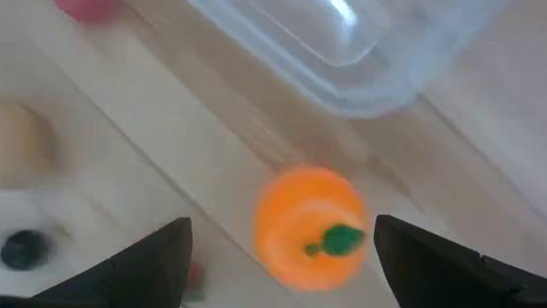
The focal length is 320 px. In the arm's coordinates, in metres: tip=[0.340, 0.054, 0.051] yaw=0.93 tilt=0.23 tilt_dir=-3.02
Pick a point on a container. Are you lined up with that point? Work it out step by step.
Container: pixel (356, 47)
Spot straight below the gripper: (288, 208)
Offset right in the picture ~ 0.029 m
Offset up in the picture ~ 0.069 m
Picture right, in the arm's axes = (cos(yaw), sin(yaw)) = (cos(0.93), sin(0.93)) = (0.598, 0.802)
Picture up, in the arm's axes = (-sin(yaw), cos(yaw)) = (-0.802, 0.598)
Move = offset right * picture right + offset up * picture up = 0.029 * (0.598, 0.802) + 0.069 * (-0.802, 0.598) = (-0.038, 0.065) m
Goal = tip + move = (0.340, 0.054) + (-0.038, 0.065) = (0.302, 0.119) m
Length of the move = sqrt((-0.038)**2 + 0.065**2) = 0.075 m
Lined up (within 0.02 m)? 0.075 >= 0.02, so no
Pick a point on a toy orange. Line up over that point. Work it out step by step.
Toy orange: pixel (310, 234)
Spot straight below the gripper: (288, 208)
Offset right in the picture ~ 0.009 m
Offset up in the picture ~ -0.011 m
Picture right, in the arm's axes = (cos(yaw), sin(yaw)) = (cos(0.93), sin(0.93)) = (0.598, 0.802)
Picture up, in the arm's axes = (-sin(yaw), cos(yaw)) = (-0.802, 0.598)
Move = offset right * picture right + offset up * picture up = 0.009 * (0.598, 0.802) + (-0.011) * (-0.802, 0.598) = (0.014, 0.001) m
Goal = tip + move = (0.340, 0.054) + (0.014, 0.001) = (0.354, 0.055) m
Length of the move = sqrt(0.014**2 + 0.001**2) = 0.014 m
Already lined up (within 0.02 m)? 0.014 < 0.02, so yes
